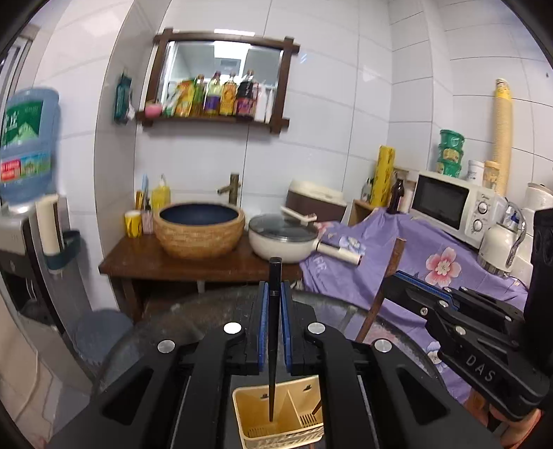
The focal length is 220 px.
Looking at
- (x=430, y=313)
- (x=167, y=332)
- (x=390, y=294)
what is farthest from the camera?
(x=167, y=332)

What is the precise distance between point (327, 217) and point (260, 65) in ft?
2.912

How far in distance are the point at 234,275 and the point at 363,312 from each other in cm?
45.1

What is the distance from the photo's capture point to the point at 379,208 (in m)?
1.084

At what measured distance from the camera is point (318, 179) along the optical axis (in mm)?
1202

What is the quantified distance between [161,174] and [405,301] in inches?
44.83

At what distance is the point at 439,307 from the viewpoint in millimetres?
86

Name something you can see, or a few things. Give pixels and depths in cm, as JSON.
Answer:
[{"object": "cream utensil holder", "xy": [248, 412], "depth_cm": 21.0}]

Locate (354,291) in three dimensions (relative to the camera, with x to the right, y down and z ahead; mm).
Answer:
(304, 257, 769)

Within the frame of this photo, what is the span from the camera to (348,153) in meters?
1.193

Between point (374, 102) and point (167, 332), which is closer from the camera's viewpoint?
point (167, 332)

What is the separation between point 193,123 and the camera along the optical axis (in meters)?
0.941

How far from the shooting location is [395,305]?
2.156 feet

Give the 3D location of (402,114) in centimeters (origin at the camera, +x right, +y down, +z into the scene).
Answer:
(78.7, -70.1, 105.2)

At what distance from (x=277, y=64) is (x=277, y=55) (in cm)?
6.1

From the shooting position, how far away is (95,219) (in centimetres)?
59.4

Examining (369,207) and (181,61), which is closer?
(181,61)

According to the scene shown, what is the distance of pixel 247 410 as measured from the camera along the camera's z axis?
20.8 cm
